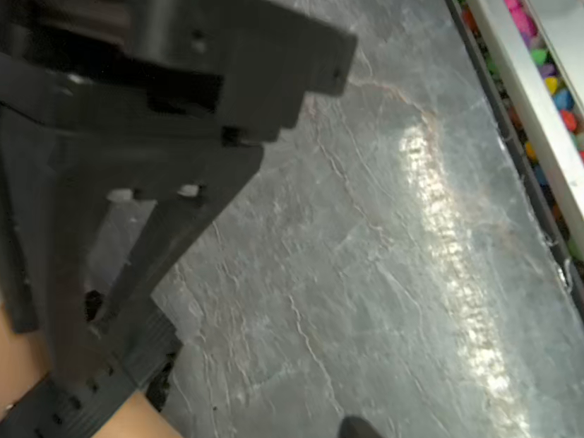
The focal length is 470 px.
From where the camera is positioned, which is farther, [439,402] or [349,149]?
[349,149]

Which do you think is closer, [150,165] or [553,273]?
[150,165]

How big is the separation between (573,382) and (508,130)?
10.4cm

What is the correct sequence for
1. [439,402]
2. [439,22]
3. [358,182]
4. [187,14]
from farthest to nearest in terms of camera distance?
[439,22], [358,182], [439,402], [187,14]

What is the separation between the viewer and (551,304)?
222 millimetres

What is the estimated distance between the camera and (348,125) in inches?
9.35

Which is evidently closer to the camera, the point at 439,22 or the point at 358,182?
the point at 358,182

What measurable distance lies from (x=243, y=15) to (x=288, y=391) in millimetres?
160

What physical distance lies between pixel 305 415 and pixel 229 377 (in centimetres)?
3.2

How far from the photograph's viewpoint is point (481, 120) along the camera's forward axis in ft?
0.788

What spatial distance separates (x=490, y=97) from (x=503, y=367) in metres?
0.117

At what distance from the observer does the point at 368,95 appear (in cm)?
24.1

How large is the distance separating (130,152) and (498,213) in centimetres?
18.1

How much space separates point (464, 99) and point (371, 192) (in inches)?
2.30

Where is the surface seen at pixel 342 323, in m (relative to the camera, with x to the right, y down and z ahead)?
(0.017, 0.040, 0.215)

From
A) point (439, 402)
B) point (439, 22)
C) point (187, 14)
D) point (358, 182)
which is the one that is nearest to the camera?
point (187, 14)

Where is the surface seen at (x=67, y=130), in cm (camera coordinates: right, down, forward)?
(-4.0, -1.5, 7.7)

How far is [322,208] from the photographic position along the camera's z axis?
22.7 cm

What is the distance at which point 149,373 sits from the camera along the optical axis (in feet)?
0.496

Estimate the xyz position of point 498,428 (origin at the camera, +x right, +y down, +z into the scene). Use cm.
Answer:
(7.0, 7.0, 21.0)

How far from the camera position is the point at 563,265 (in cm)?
22.7

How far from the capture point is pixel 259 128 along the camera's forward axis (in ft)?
0.319

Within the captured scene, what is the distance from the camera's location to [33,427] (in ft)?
0.427
